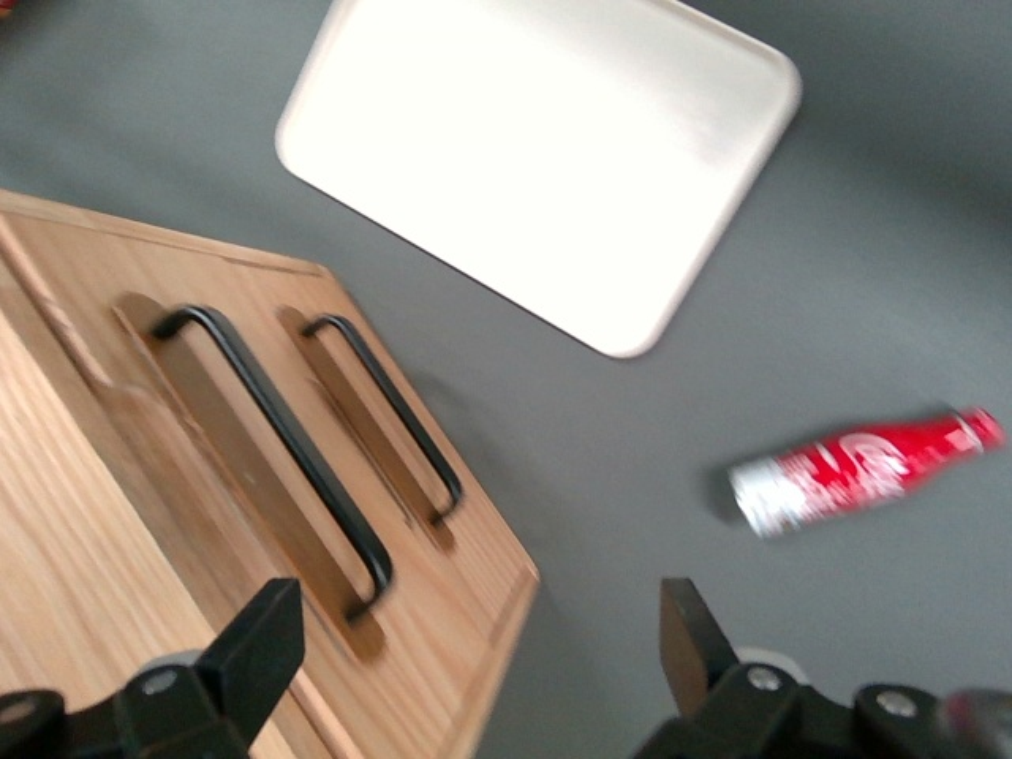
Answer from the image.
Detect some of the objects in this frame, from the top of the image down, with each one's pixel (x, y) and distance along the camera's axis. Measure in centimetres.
- white tray: [581, 162]; 50.5 cm
- wooden cabinet: [188, 424]; 26.2 cm
- red bottle: [856, 470]; 44.6 cm

